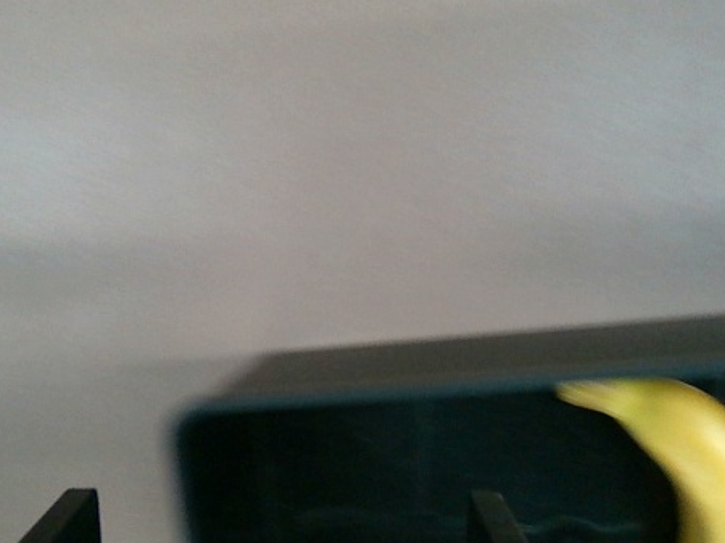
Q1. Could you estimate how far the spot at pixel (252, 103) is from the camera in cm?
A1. 29.4 centimetres

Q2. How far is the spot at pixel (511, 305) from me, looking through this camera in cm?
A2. 30.2 centimetres

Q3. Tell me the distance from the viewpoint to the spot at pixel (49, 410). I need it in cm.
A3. 31.3 centimetres

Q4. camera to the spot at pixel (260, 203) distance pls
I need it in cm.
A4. 29.9 centimetres

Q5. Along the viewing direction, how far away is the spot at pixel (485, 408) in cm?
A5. 30.8 centimetres

